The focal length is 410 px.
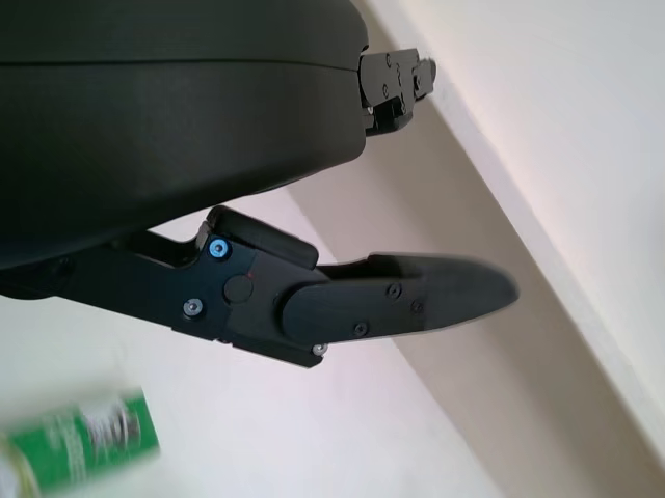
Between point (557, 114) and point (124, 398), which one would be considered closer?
point (124, 398)

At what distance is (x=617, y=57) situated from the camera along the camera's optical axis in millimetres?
517

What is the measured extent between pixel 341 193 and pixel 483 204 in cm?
18.9

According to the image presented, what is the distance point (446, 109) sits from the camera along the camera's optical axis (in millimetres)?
493

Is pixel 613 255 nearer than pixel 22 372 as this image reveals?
No

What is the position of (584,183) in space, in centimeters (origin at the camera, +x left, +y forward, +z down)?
(-33.8, 54.1, -8.3)

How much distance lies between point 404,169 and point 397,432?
315 mm

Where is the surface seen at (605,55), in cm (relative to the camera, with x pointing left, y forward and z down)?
(-35.2, 51.9, -24.4)

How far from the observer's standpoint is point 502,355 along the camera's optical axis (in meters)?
0.538

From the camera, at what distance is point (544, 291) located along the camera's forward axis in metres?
0.498

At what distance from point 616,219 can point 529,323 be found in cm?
18.4

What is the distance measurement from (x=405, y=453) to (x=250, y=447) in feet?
0.624

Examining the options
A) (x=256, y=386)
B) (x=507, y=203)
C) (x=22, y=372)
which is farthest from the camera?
(x=507, y=203)

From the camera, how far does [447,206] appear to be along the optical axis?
52.5cm

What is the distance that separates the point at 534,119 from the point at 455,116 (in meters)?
0.136

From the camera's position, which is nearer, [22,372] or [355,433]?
[22,372]

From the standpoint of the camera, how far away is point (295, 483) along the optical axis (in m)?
0.305

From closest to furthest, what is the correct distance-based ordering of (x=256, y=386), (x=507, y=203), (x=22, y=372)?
(x=22, y=372) → (x=256, y=386) → (x=507, y=203)

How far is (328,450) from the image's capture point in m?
0.347

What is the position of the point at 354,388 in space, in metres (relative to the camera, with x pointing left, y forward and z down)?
(-0.024, 0.417, 0.147)

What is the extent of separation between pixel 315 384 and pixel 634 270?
0.453 metres

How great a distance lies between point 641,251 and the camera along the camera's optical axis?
1.743 feet

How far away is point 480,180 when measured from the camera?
0.497 meters
